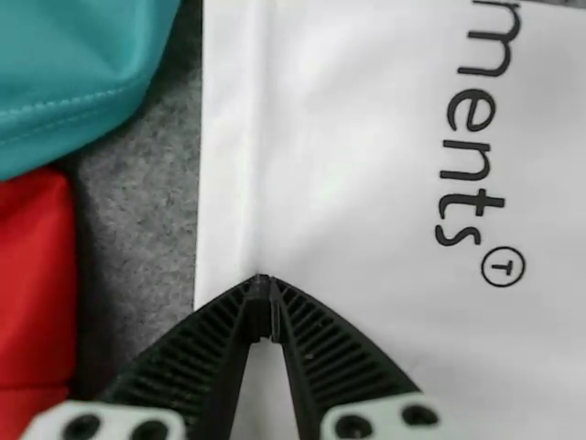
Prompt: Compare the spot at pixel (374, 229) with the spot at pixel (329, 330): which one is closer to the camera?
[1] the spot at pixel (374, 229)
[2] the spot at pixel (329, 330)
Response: 2

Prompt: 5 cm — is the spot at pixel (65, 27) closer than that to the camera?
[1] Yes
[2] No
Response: 2

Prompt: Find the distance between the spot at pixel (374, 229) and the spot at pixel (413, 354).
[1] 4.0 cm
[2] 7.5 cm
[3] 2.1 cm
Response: 1

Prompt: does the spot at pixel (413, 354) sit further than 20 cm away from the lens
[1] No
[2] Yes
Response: 1

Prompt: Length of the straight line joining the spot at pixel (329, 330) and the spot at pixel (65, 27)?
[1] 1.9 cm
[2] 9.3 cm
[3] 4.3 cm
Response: 2

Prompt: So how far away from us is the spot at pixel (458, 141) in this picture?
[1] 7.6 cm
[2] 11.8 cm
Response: 2

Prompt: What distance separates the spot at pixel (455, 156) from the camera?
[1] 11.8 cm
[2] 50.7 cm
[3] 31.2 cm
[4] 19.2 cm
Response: 1

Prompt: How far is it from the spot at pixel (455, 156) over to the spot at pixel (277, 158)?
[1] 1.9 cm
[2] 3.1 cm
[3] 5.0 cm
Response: 3

